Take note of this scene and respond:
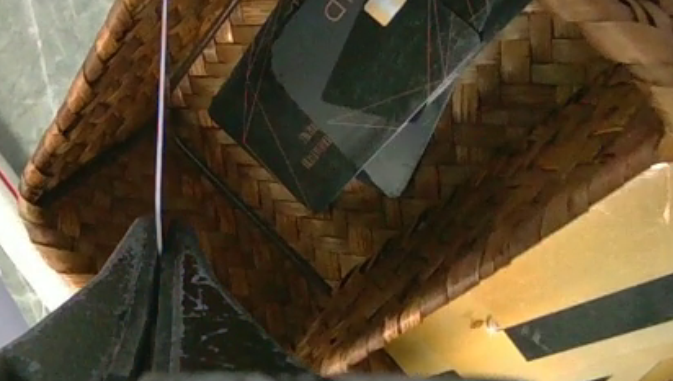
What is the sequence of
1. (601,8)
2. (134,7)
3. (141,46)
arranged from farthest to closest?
1. (141,46)
2. (134,7)
3. (601,8)

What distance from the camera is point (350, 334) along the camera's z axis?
0.180 m

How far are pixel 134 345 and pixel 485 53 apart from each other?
15.1cm

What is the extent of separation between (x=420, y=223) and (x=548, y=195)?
0.293ft

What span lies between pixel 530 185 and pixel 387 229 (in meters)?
0.088

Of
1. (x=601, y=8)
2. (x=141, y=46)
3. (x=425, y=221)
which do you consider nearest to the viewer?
(x=601, y=8)

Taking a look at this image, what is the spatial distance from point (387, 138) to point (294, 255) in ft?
0.210

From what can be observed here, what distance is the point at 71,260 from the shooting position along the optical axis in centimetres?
20.3

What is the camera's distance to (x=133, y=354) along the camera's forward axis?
3.04 inches

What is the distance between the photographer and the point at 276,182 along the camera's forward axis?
0.256 meters

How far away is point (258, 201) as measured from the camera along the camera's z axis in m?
0.262

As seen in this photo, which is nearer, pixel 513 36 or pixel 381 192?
pixel 513 36

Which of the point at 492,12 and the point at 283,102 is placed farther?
the point at 283,102

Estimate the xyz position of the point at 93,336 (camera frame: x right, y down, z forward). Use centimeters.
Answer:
(-2.9, 1.8, 8.2)

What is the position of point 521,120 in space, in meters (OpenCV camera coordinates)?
(0.051, -0.020, 0.211)

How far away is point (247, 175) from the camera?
25.9cm

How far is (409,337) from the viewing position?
0.257m

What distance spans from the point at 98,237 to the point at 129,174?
0.098 ft

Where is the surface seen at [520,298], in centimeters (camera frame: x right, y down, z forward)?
(5.4, 3.2, 23.0)

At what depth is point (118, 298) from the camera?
0.310 feet

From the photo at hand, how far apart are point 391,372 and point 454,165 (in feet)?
0.270

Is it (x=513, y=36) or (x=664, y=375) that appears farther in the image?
(x=664, y=375)

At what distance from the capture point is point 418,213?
23.8cm
